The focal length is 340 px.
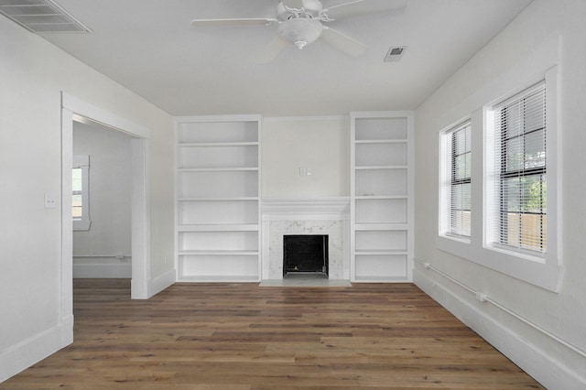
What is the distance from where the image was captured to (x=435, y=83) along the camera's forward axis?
13.2ft

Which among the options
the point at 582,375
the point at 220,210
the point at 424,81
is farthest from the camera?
the point at 220,210

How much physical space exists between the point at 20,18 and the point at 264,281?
4158 millimetres

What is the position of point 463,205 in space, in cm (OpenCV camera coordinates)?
(187, 12, 377)

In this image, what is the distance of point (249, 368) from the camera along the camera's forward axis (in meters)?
2.60

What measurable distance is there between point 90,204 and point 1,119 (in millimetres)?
3660

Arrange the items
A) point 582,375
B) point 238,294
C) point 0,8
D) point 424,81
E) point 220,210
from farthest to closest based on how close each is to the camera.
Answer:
point 220,210, point 238,294, point 424,81, point 0,8, point 582,375

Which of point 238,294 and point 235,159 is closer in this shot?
point 238,294

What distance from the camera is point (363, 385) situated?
2350 millimetres

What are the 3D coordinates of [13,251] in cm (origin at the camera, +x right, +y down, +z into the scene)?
(-207, 42, 254)

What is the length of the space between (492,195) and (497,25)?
1.41 metres

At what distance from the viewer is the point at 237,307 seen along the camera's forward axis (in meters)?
4.12

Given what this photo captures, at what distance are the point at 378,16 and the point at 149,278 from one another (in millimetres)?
4079

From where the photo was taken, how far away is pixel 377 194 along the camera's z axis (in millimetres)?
5480

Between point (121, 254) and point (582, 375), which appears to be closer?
point (582, 375)

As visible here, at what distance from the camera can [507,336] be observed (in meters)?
2.71

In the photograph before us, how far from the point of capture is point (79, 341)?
3154 mm

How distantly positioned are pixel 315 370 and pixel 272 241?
9.91ft

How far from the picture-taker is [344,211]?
541 cm

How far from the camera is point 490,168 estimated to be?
3.09 metres

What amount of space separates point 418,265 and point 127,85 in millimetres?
4518

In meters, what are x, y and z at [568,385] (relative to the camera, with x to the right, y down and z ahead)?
(1.65, 1.14, 2.06)
